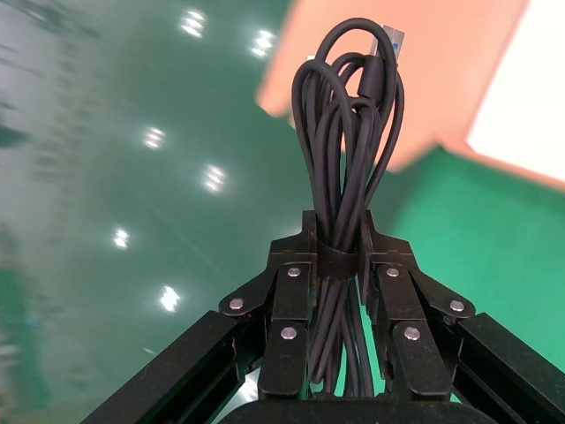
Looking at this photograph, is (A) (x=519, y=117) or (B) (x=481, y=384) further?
(A) (x=519, y=117)

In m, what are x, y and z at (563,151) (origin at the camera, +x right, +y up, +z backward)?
(0.230, 0.050, -0.294)

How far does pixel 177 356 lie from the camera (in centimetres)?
9.1

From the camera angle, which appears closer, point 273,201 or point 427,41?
point 427,41

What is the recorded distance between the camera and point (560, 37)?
0.302m

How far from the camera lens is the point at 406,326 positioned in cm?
9.4

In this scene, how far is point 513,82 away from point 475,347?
31.6 centimetres

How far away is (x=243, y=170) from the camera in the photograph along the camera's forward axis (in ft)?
1.864

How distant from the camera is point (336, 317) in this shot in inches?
5.97

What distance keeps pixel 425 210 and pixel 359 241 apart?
24.6 centimetres

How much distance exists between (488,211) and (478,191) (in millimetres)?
21

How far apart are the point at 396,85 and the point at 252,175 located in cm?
42.3

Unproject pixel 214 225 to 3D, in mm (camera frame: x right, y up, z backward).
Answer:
(-103, -21, -608)

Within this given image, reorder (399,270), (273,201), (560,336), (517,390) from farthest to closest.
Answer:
(273,201), (560,336), (399,270), (517,390)

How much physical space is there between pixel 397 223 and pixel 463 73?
156 mm

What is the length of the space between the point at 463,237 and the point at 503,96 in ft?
0.430

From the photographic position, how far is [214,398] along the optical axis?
0.318 ft

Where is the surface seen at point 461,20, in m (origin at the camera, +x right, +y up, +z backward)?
(0.167, 0.179, -0.345)

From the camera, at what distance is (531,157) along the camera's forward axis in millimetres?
309

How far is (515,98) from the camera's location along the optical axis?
321 millimetres

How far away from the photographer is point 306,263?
126 mm

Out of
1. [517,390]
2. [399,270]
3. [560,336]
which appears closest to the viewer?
[517,390]

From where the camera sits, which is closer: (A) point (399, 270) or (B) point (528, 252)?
(A) point (399, 270)
